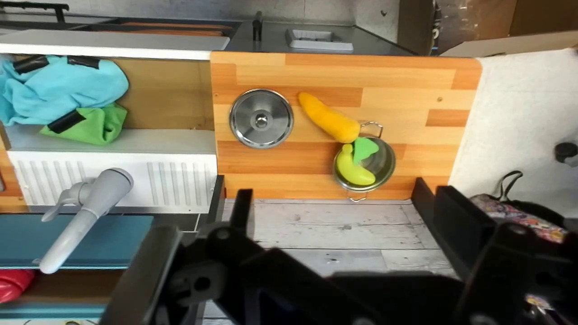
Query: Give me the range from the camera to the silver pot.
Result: Its depth is about 51.9 cm.
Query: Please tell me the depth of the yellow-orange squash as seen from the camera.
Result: It's about 46.6 cm away.
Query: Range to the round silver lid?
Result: The round silver lid sits about 48.9 cm away.
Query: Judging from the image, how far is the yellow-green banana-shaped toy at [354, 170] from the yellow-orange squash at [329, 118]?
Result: My estimate is 9.5 cm.
